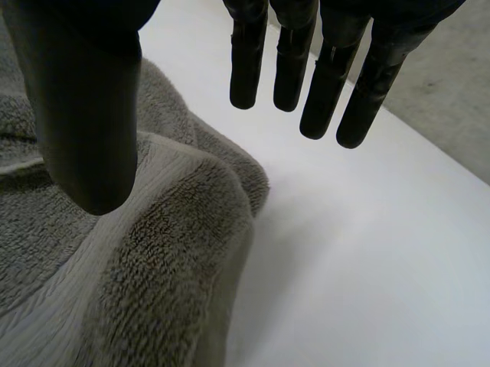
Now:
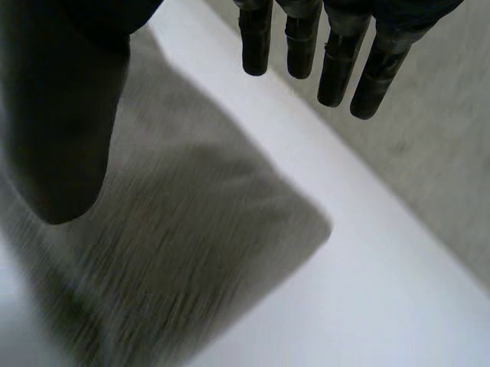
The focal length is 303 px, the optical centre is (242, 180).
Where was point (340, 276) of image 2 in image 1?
[361, 230]
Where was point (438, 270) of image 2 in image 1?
[481, 213]
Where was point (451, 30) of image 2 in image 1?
out of view
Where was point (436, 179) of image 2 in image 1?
[472, 115]
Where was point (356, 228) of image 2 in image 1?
[379, 180]
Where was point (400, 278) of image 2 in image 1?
[432, 226]
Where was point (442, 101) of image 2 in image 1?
[470, 25]
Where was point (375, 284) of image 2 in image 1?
[402, 234]
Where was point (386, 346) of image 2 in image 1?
[414, 294]
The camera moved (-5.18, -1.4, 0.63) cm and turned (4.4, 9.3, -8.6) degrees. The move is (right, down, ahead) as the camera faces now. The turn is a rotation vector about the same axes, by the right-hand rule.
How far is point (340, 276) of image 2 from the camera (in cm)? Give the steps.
In image 1: (361, 230)
Lens distortion: small
Corrected for the turn = (361, 230) rotated by (-4.4, -9.3, 8.6) degrees = (299, 265)
Shift in x = 299 - 340 = -41 px
Pixels from centre = 299 - 242 = 57 px
Depth = (focal length · move right - pixels from centre · move ahead) / shift = (303 · (-5.18) - 57 · 0.63) / (-41) = (-1569.54 - 35.91) / (-41) = -1605.45 / (-41) = 39.2 cm
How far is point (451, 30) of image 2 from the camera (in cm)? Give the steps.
In image 1: out of view, so can't triangulate
Depth by eye ≈ 51.8 cm
